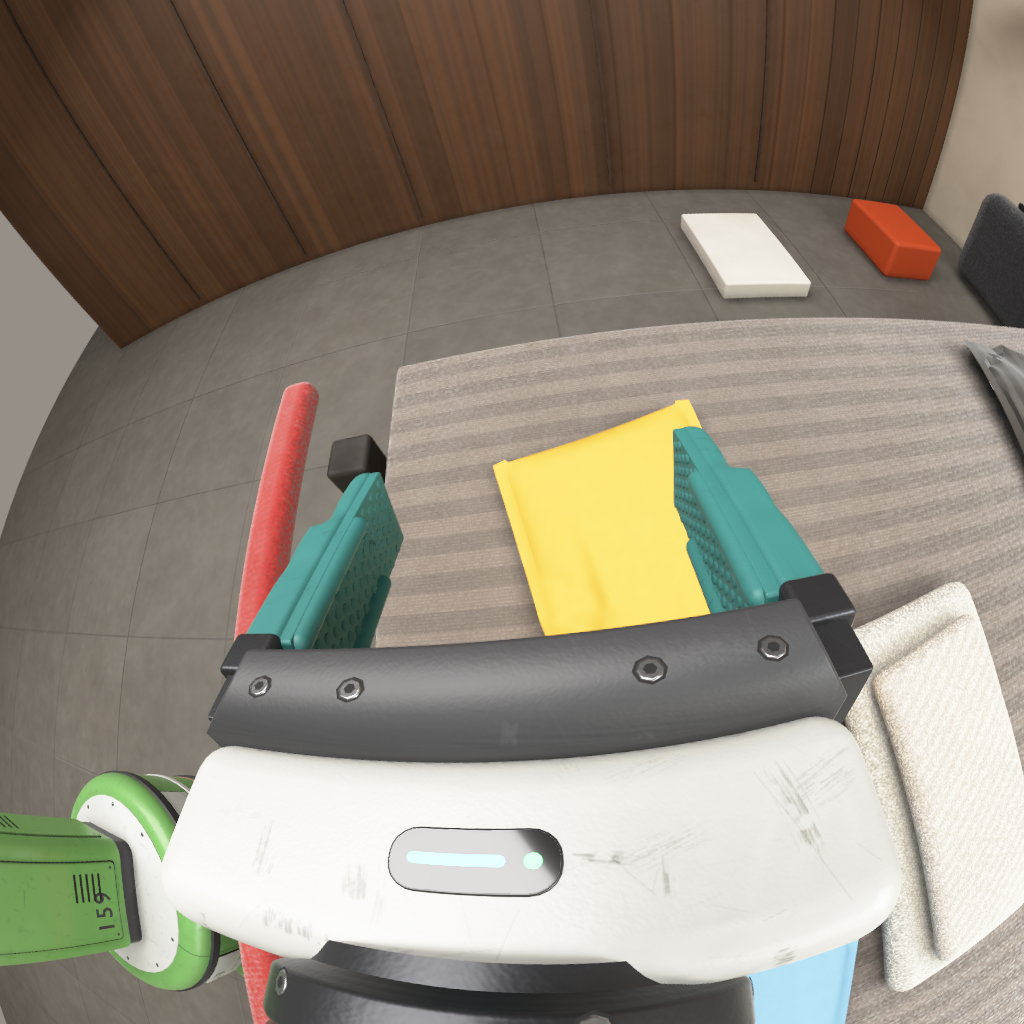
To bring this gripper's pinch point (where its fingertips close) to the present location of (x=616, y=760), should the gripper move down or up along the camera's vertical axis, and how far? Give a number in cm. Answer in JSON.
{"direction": "down", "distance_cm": 3.7}

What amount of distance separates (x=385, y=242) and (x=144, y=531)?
1.576 metres

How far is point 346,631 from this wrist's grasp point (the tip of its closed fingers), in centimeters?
7.3

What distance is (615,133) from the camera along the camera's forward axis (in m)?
1.466

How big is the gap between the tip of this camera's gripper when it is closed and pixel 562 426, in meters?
0.457

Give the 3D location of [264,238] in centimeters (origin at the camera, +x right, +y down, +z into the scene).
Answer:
(-117.0, -129.3, 176.4)

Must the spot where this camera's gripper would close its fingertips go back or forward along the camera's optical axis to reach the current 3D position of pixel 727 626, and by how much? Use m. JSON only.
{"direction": "back", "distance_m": 0.092}

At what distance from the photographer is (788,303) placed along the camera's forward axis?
4.207 ft

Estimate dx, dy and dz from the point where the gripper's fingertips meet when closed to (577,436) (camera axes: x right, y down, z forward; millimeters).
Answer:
(77, -86, 431)

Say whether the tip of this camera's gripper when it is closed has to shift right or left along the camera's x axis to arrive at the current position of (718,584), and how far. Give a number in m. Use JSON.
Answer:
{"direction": "right", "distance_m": 0.045}

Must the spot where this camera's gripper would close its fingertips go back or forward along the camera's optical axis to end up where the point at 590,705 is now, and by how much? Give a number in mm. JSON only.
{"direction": "back", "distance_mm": 97}

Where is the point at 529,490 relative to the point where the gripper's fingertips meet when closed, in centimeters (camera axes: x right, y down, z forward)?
(1.5, -1.6, 38.7)

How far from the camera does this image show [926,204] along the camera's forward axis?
1443mm

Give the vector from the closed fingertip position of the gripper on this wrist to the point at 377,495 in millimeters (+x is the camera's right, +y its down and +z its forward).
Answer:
(-48, 3, -7)

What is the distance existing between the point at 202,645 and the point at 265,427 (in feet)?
2.433

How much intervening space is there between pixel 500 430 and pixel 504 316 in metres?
0.986

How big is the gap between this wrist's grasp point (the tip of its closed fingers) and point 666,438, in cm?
40.9

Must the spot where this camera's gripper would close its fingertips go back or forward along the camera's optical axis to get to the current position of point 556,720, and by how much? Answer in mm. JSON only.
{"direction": "back", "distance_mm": 98}

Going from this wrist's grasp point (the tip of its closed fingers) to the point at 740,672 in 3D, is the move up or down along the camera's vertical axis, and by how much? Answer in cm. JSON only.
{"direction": "down", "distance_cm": 2.9}

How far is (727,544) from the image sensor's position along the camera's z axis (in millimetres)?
92
